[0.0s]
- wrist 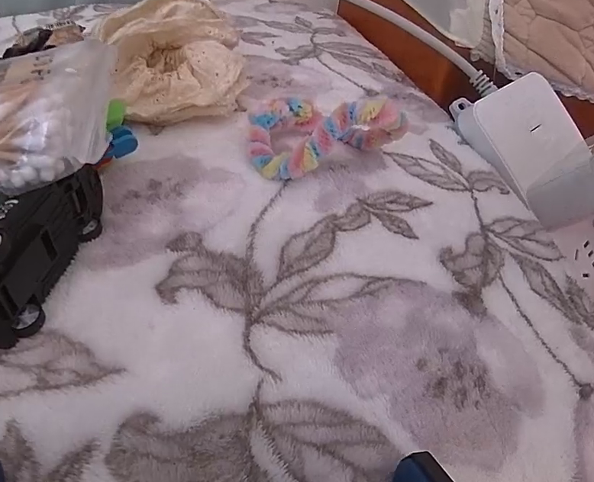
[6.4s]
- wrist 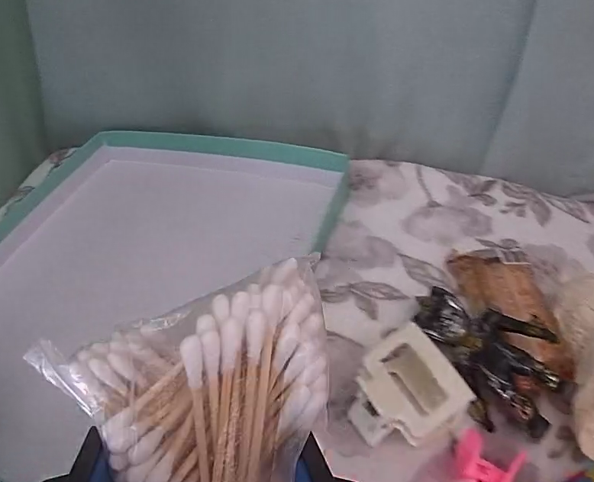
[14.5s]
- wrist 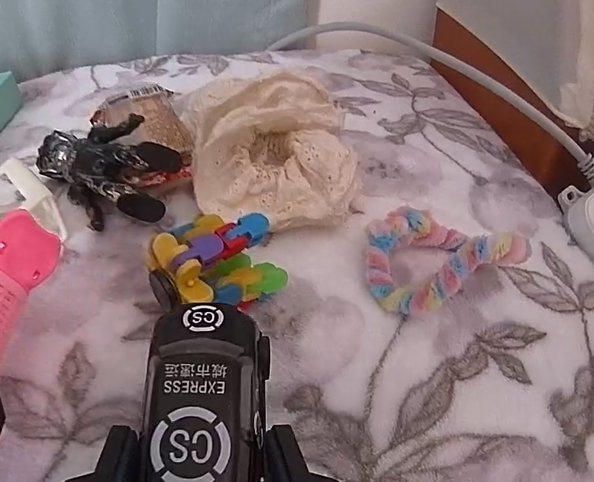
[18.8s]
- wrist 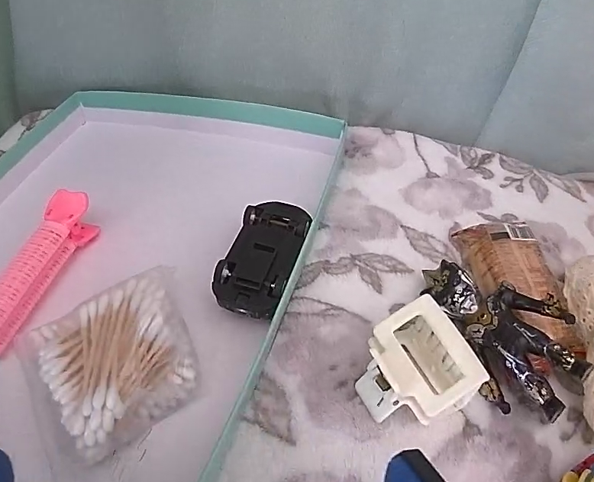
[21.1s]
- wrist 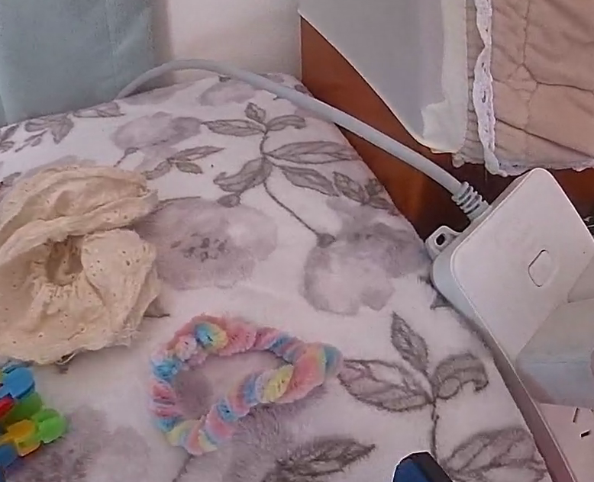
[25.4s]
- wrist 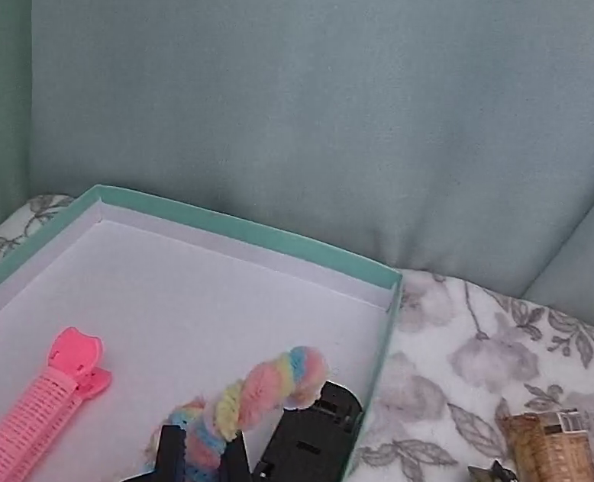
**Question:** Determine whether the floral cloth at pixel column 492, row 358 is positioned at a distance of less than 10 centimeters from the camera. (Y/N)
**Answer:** N

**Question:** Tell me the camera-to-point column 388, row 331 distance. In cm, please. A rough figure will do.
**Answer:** 26

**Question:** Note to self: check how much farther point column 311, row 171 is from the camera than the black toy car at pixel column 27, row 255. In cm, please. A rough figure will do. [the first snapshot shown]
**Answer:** 8

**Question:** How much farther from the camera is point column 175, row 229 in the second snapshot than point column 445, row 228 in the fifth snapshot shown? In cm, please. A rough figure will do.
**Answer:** 10

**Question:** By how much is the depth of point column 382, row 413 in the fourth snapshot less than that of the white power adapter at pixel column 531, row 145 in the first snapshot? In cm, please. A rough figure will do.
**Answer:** 5

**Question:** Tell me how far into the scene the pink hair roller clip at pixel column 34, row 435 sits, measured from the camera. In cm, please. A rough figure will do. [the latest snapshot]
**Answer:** 17

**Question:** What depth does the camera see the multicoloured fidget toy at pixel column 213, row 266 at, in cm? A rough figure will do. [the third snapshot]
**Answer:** 16

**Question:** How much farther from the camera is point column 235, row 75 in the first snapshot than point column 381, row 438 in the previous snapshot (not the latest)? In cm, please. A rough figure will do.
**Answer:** 6

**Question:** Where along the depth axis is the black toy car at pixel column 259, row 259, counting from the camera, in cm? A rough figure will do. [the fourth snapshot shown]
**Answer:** 23

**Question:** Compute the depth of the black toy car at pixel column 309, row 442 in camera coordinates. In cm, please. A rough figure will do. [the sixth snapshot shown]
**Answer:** 19

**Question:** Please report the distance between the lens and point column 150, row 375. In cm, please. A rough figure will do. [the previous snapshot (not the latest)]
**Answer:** 17

